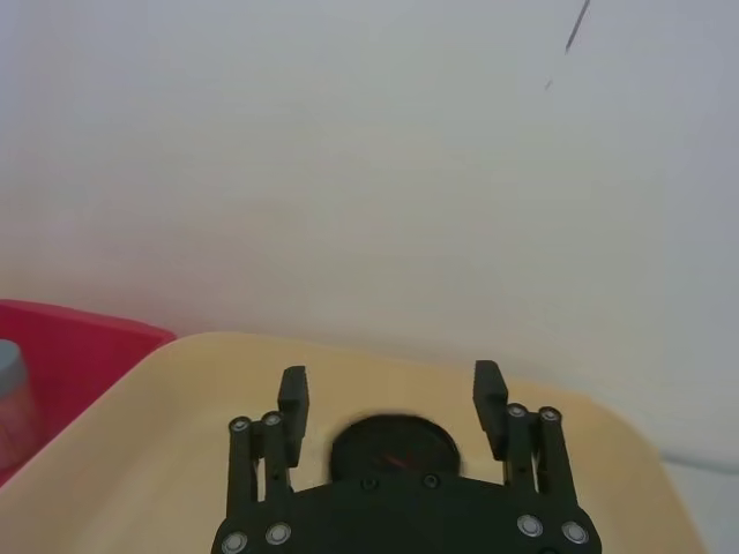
the spot at column 412, row 516 further from lens than the spot at column 582, row 309
A) Yes
B) No
B) No

the depth at the spot at column 627, row 439?
A) 6.4 in
B) 12.0 in
C) 1.8 in
D) 3.4 in
B) 12.0 in

Work out how far the spot at column 535, row 140 is from the spot at column 627, row 439.
A) 4.3 in
B) 2.2 in
C) 8.4 in
C) 8.4 in

